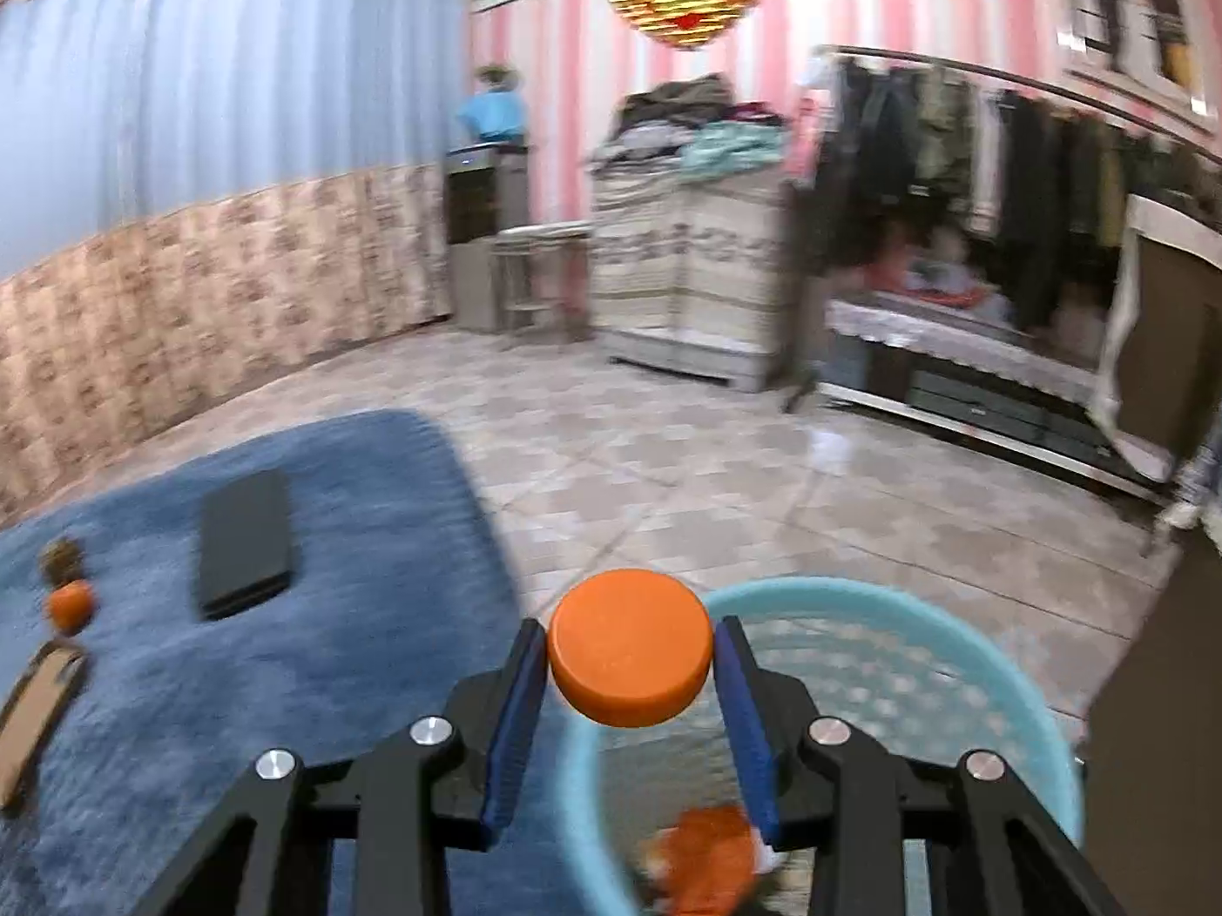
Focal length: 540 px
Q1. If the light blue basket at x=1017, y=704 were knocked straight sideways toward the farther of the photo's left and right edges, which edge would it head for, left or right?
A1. left

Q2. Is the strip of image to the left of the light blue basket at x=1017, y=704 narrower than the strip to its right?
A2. no

